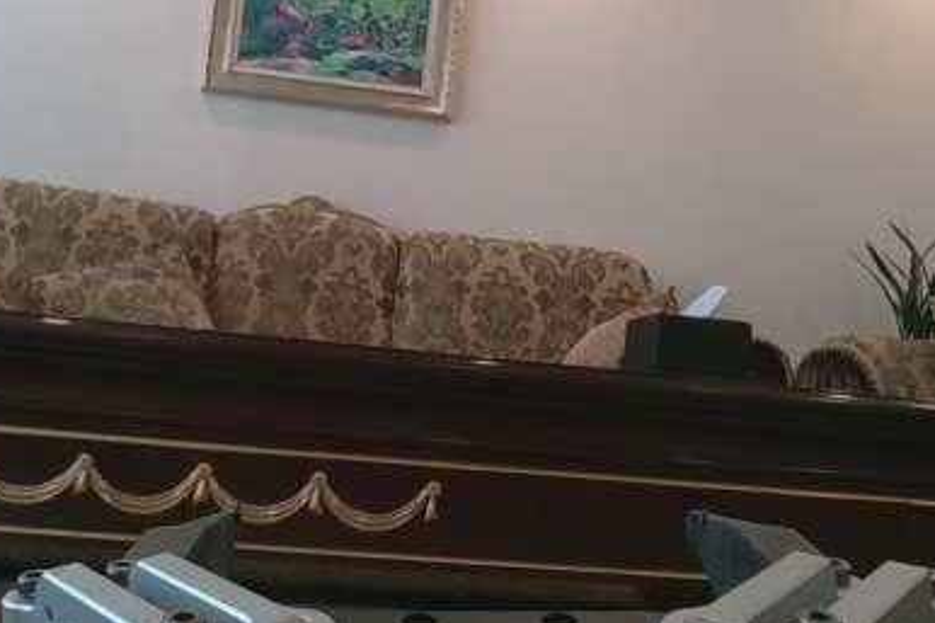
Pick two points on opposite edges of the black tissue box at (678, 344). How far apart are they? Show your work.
Actual size ≈ 15.8 cm
Edge pixels: (625, 340), (751, 351)
Size in pixels = √((751 − 625)² + (351 − 340)²) = 126 px
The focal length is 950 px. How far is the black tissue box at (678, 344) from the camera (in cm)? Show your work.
Depth = focal length × actual size / size in pixels = 950 × 15.8 / 126 = 119.1 cm
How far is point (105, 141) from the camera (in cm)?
293.6
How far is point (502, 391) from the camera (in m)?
0.90
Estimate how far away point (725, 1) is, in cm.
323.4
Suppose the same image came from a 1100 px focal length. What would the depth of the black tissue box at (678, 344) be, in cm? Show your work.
Depth = focal length × actual size / size in pixels = 1100 × 15.8 / 126 = 137.9 cm
